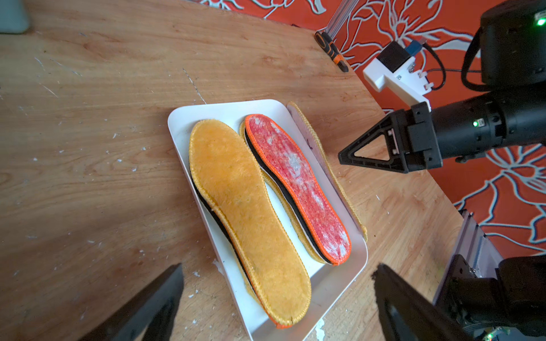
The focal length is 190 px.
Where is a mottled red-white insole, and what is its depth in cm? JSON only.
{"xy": [279, 152], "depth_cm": 29.1}
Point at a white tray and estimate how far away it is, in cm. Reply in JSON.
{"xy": [330, 278], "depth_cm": 24.9}
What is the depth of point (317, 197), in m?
0.283
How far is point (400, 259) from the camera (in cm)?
34.5
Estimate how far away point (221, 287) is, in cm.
20.2
